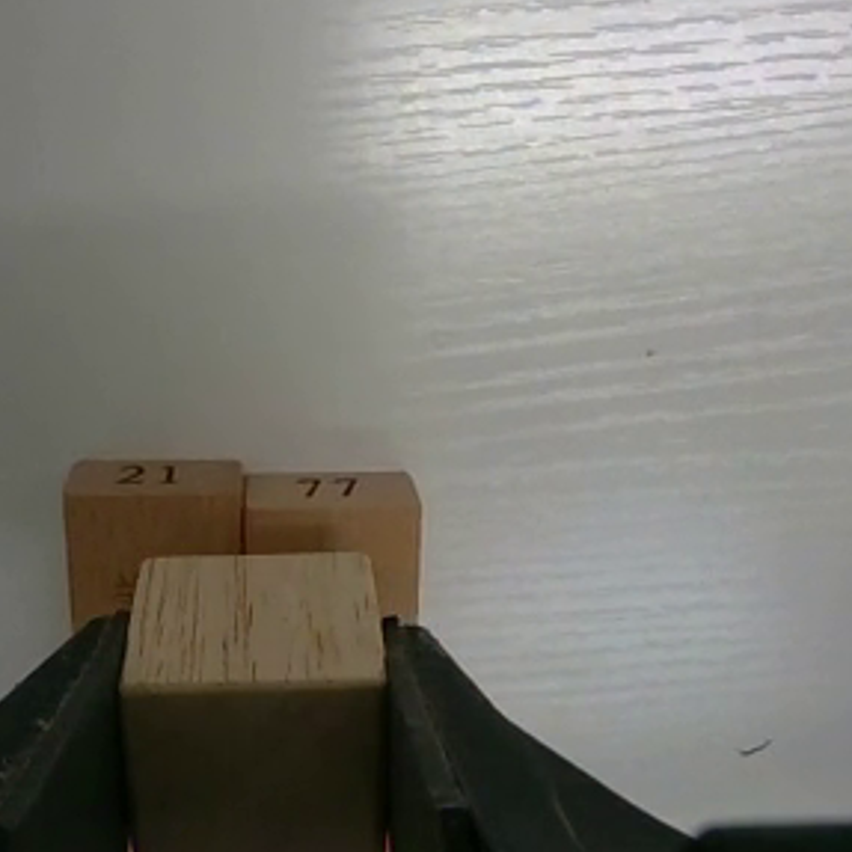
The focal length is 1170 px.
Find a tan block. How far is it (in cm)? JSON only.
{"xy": [256, 651], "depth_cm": 12.7}
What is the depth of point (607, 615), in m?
0.183
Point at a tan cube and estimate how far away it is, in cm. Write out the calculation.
Position in the image: (369, 512)
Opposite edges: (244, 547), (420, 547)
Size in pixels = 420 − 244 = 176 px
Actual size ≈ 2.5 cm
Depth = focal length × actual size / size in pixels = 1170 × 2.5 / 176 = 16.6 cm
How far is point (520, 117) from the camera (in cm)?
15.6
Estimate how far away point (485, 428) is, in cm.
17.1
